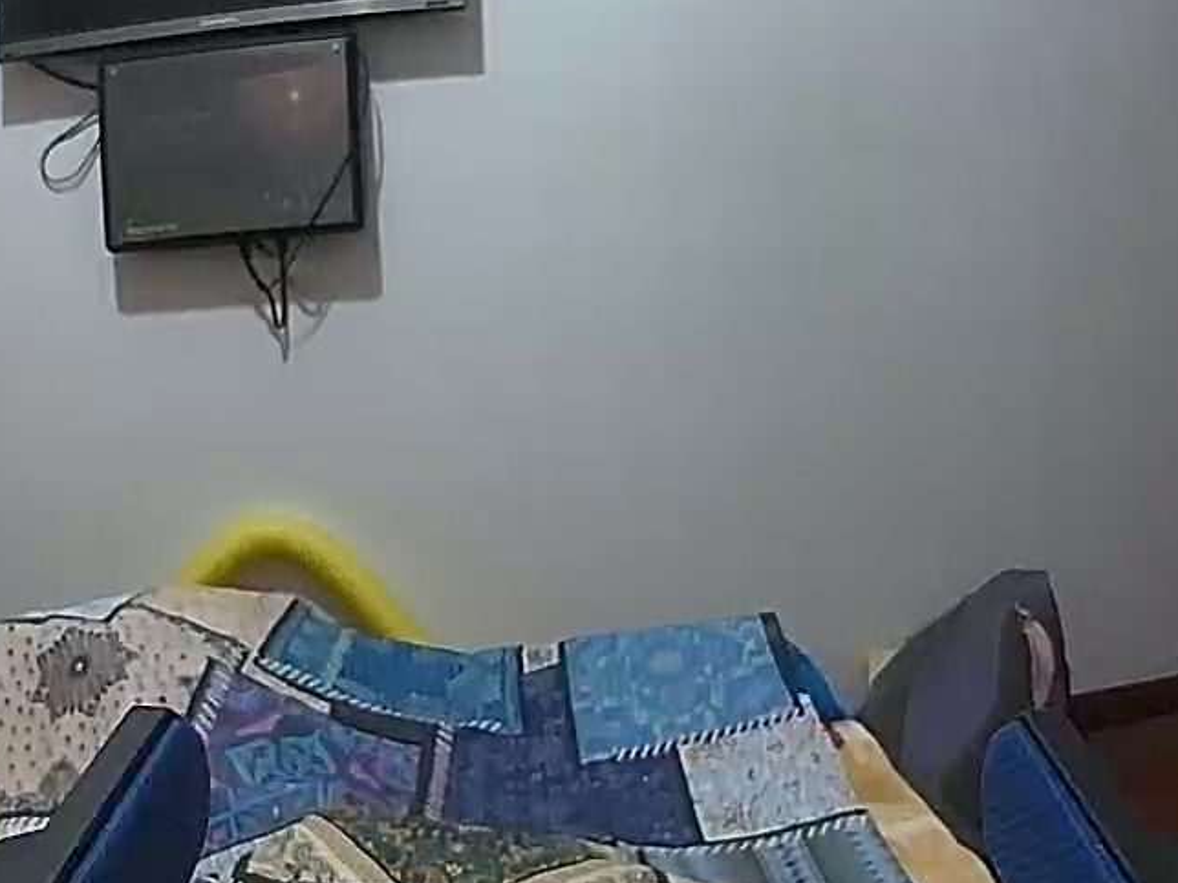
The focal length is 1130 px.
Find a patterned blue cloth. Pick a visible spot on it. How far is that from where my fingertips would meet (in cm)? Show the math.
Where the fingertips would meet: pixel (592, 746), depth ≈ 12.9 cm
Patterned blue cloth: pixel (644, 688), depth ≈ 99.2 cm
Forward = object depth − fingertip depth = 99.2 − 12.9 = 86.3 cm
Right of the fingertips ≈ 5.4 cm
Down from the fingertips ≈ 19.0 cm
Straight-line distance = √(forward² + right² + down²) = √(86.3² + 5.4² + 19.0²) = 88.5 cm
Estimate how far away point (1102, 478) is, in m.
1.786
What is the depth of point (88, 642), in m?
0.876
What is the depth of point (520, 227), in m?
1.636
